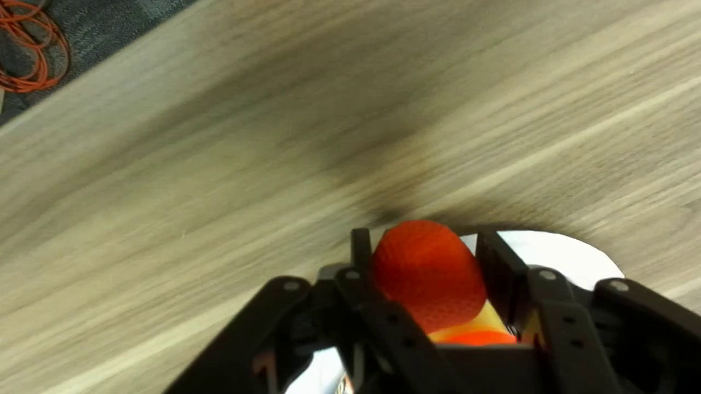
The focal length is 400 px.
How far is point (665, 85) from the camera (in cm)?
18.4
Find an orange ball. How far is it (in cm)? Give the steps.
Position in the image: (424, 279)
Edge pixels: (385, 232), (476, 316)
Span in the image = √((476 − 385)² + (316 − 232)²) = 124 px
Physical span ≈ 4.7 cm
Distance = focal length × physical span ÷ span in the image = 400 × 4.7 ÷ 124 = 15.2 cm
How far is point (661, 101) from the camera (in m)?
0.189
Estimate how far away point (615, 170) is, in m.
0.207
